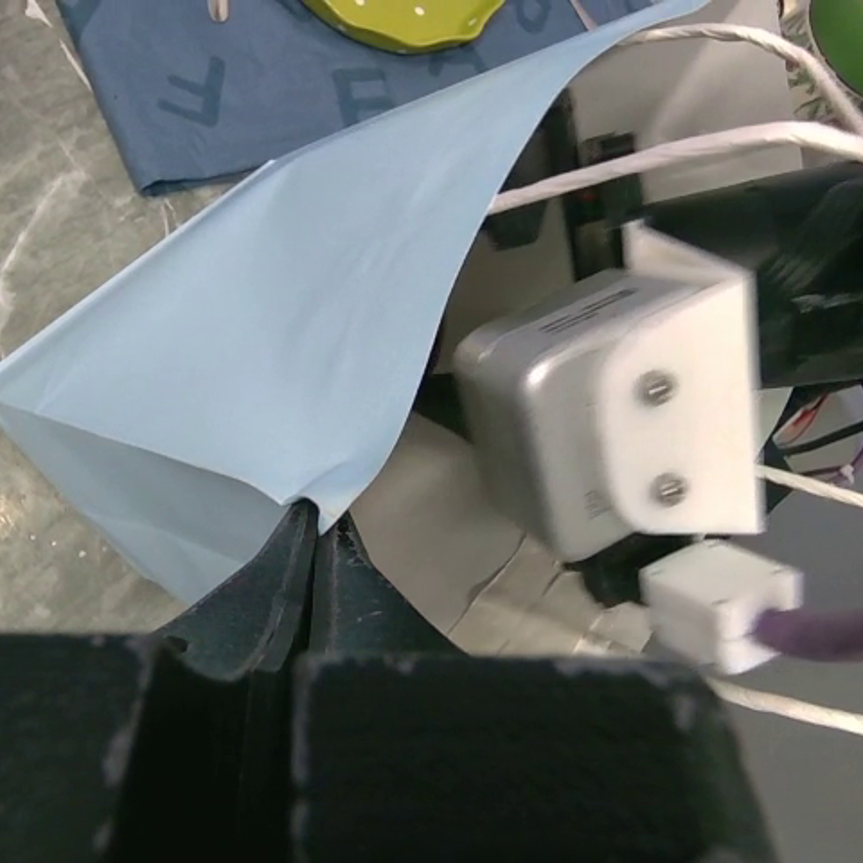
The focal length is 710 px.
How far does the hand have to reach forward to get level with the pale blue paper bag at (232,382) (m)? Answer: 0.036
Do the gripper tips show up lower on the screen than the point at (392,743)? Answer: nope
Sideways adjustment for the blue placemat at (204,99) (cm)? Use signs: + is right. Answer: -9.2
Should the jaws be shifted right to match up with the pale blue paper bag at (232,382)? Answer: nope
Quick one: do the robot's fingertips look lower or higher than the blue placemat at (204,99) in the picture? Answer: lower
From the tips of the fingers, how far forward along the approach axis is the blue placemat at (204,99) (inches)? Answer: 14.3
